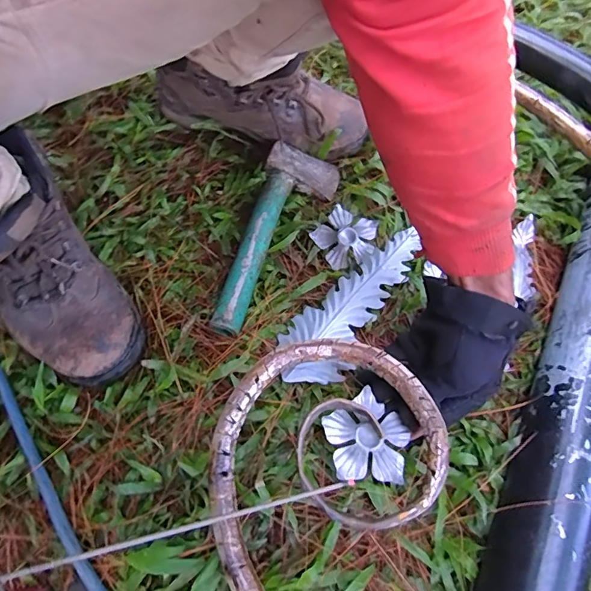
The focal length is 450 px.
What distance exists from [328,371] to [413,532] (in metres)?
0.161

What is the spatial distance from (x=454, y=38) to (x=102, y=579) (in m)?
0.464

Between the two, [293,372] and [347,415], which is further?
[293,372]

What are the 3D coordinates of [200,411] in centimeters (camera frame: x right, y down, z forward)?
(-9.2, 11.2, 43.7)

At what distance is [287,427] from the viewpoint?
43.1 cm

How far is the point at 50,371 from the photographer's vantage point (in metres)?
0.428

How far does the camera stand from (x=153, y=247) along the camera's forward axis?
1.690ft

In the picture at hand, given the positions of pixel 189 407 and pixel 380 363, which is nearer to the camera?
pixel 380 363

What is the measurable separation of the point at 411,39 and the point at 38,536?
473 millimetres

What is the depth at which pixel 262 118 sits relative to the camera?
0.544m

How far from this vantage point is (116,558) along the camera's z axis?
1.211ft

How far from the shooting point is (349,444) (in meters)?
0.390

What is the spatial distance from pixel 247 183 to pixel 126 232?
0.155 metres

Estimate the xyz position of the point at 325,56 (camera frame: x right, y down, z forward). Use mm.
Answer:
(43, -348, 658)

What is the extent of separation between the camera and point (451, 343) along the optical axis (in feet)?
1.269

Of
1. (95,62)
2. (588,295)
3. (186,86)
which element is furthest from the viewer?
(186,86)

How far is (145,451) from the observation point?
427mm

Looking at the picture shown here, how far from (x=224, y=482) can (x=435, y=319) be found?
226 mm

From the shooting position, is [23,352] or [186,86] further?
[186,86]

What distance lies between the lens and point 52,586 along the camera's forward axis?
37.8 cm

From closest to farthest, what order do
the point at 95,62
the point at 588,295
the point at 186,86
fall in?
1. the point at 95,62
2. the point at 588,295
3. the point at 186,86

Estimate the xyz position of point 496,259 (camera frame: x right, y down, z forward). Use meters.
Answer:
(0.158, -0.029, 0.355)

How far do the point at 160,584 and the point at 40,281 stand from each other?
0.283 meters
